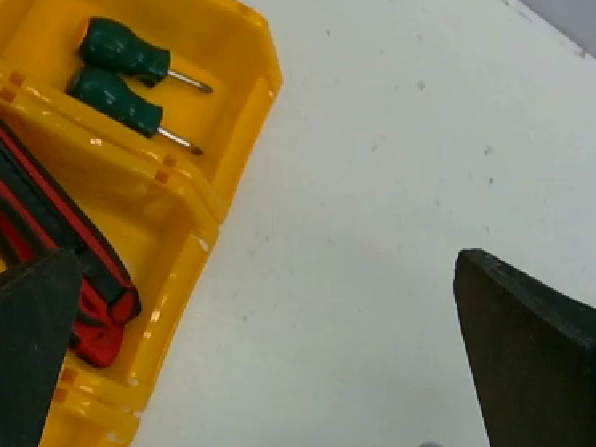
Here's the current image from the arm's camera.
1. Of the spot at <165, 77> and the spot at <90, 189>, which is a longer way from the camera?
spot at <165, 77>
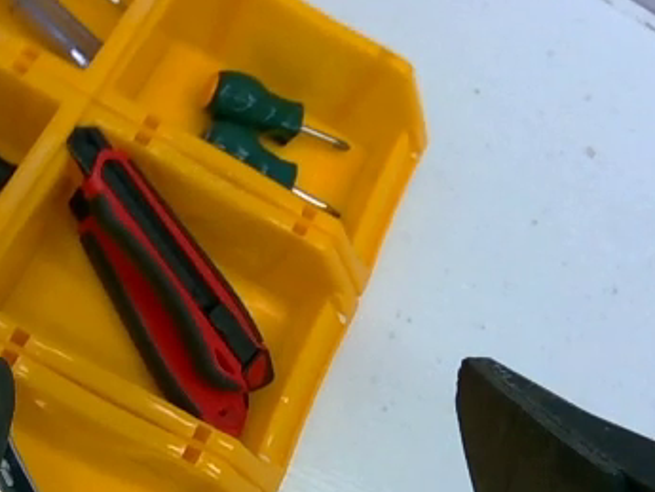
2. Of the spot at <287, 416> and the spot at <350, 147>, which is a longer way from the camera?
spot at <350, 147>
